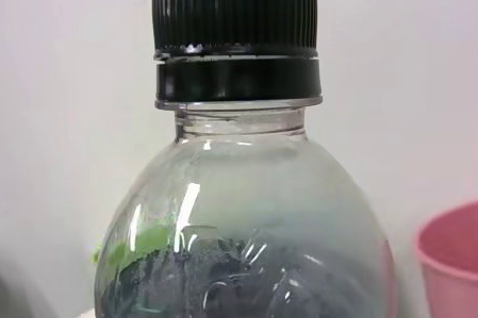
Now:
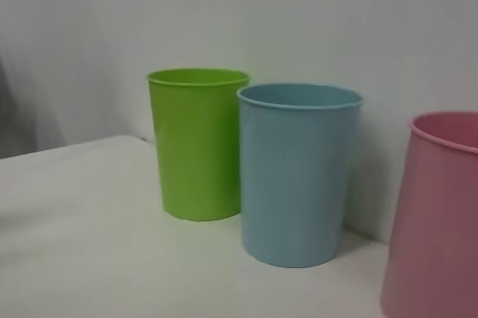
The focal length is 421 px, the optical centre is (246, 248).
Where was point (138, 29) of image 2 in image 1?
[92, 201]
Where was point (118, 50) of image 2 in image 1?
[80, 225]
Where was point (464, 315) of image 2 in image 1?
out of view
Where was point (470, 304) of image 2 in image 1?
out of view
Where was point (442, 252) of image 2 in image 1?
out of view
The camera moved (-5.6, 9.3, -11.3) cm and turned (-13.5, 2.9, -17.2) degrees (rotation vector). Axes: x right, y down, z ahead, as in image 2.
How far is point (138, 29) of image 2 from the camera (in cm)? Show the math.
In image 1: (92, 201)
Lens distortion: small
Corrected for the turn = (92, 201) rotated by (13.5, -2.9, 17.2) degrees = (94, 43)
Parallax in x = 94 - 138 = -44 px
Pixels from centre = 94 - 246 = -152 px
Depth = (focal length * move right - pixels from centre * move ahead) / parallax = (421 * (-5.6) - (-152) * (-11.3)) / (-44) = (-2357.6 - 1717.6) / (-44) = -4075.2 / (-44) = 92.6 cm
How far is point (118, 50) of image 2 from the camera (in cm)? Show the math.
In image 1: (80, 225)
Lens distortion: small
Corrected for the turn = (80, 225) rotated by (13.5, -2.9, 17.2) degrees = (76, 66)
Parallax in x = 76 - 118 = -42 px
Pixels from centre = 76 - 246 = -170 px
Depth = (focal length * move right - pixels from centre * move ahead) / parallax = (421 * (-5.6) - (-170) * (-11.3)) / (-42) = (-2357.6 - 1921) / (-42) = -4278.6 / (-42) = 101.9 cm
